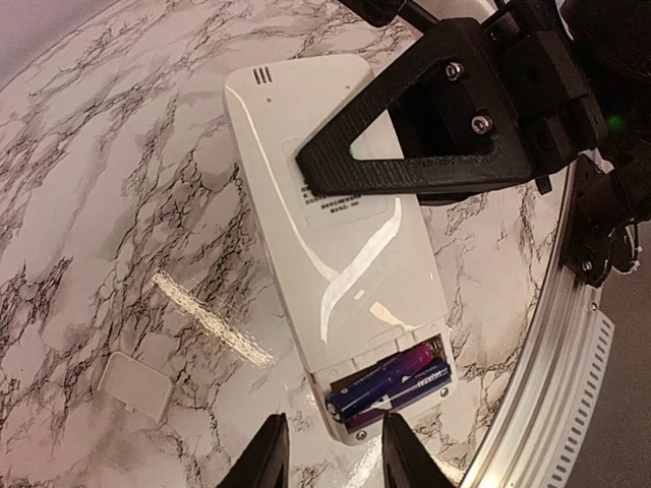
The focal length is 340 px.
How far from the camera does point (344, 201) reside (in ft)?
0.351

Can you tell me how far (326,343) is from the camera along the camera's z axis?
0.105 meters

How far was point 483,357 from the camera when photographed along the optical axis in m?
0.271

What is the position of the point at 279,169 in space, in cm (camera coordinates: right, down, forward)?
(-1.6, -2.5, 10.1)

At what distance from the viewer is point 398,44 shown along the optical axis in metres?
0.404

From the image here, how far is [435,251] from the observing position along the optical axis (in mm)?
299

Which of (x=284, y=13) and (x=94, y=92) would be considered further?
(x=284, y=13)

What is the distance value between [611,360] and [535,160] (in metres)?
0.350

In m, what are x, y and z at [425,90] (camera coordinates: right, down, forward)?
(0.036, -0.061, 0.118)

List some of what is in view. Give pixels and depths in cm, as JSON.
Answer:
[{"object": "remote control", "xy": [326, 264], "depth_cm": 10.5}]

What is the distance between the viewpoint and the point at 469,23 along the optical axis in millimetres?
101

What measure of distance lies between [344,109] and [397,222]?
4.1cm

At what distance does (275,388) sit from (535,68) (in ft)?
0.807

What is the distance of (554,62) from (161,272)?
28.0 centimetres

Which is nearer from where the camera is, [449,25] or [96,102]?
[449,25]

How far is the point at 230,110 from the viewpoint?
0.321 ft

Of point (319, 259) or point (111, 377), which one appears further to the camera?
point (111, 377)

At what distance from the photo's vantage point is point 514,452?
0.798ft
